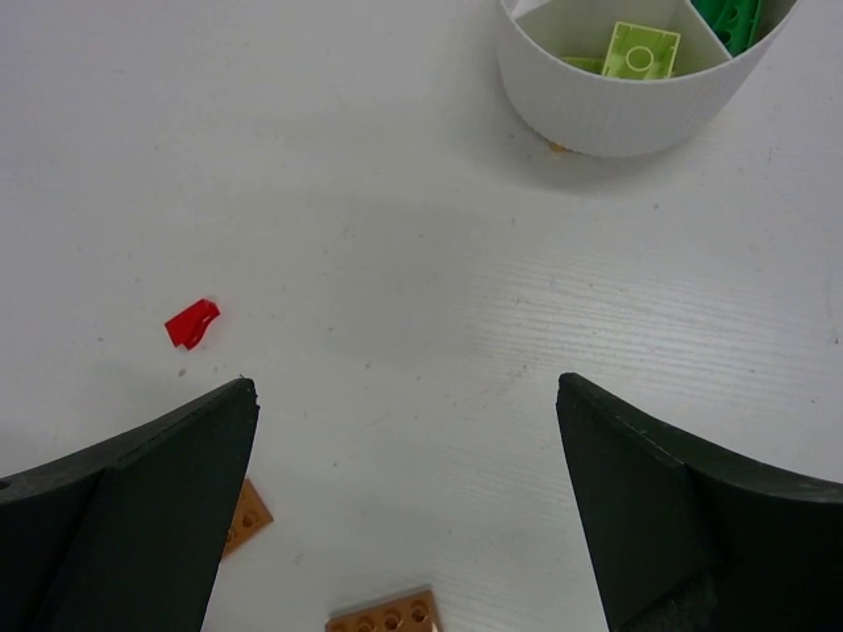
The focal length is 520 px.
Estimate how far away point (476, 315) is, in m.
0.325
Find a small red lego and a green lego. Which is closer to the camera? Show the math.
Small red lego: at (186, 328), depth: about 33.8 cm
Green lego: at (642, 52), depth: about 25.6 cm
Compare the depths: 25.6 < 33.8
Closer to the camera: green lego
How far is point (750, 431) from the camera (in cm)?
28.8
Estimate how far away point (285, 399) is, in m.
0.333
